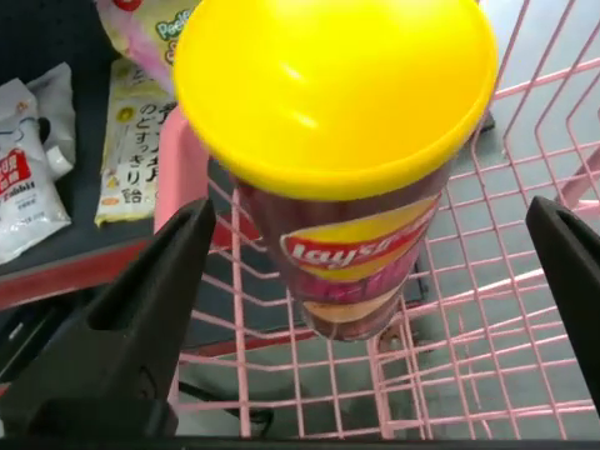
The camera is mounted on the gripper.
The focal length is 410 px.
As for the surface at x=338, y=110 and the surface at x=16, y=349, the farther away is the surface at x=16, y=349.
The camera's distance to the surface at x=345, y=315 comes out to 18 cm.
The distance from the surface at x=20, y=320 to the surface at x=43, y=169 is 63 cm.
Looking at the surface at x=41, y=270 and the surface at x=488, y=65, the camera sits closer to the surface at x=488, y=65.
